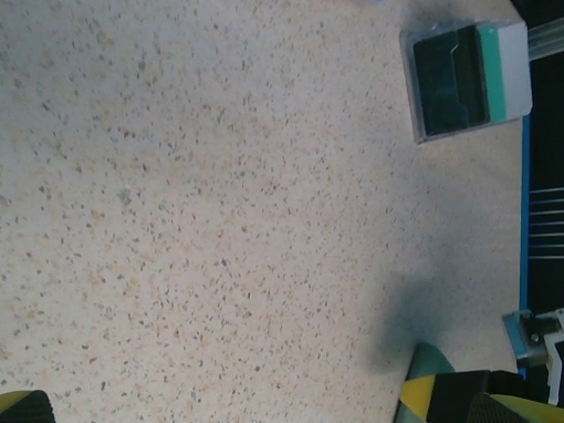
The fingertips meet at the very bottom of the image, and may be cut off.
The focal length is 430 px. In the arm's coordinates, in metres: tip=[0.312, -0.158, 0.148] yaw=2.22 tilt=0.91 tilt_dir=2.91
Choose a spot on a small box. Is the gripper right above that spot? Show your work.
Small box: pixel (411, 85)
Going straight down, the gripper lands at: (44, 344)
Gap right in the image ~ 0.337 m
Gap up in the image ~ 0.222 m
Image right, in the arm's axes = (cos(yaw), sin(yaw)) = (cos(2.22), sin(2.22)) = (-0.605, 0.797)
Image up, in the arm's axes = (-sin(yaw), cos(yaw)) = (-0.797, -0.605)
Move = gap right * image right + gap up * image up = 0.337 * (-0.605, 0.797) + 0.222 * (-0.797, -0.605) = (-0.381, 0.134) m
Target = tip + move = (0.312, -0.158) + (-0.381, 0.134) = (-0.069, -0.024) m
Length of the move = sqrt((-0.381)**2 + 0.134**2) = 0.404 m
Lined up (within 0.02 m)? 0.404 >= 0.02, so no
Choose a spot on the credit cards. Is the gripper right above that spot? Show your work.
Credit cards: pixel (458, 79)
Going straight down, the gripper lands at: (44, 344)
Gap right in the image ~ 0.351 m
Gap up in the image ~ 0.221 m
Image right, in the arm's axes = (cos(yaw), sin(yaw)) = (cos(2.22), sin(2.22)) = (-0.605, 0.797)
Image up, in the arm's axes = (-sin(yaw), cos(yaw)) = (-0.797, -0.605)
Move = gap right * image right + gap up * image up = 0.351 * (-0.605, 0.797) + 0.221 * (-0.797, -0.605) = (-0.388, 0.146) m
Target = tip + move = (0.312, -0.158) + (-0.388, 0.146) = (-0.076, -0.012) m
Length of the move = sqrt((-0.388)**2 + 0.146**2) = 0.415 m
Lined up (within 0.02 m)? 0.415 >= 0.02, so no
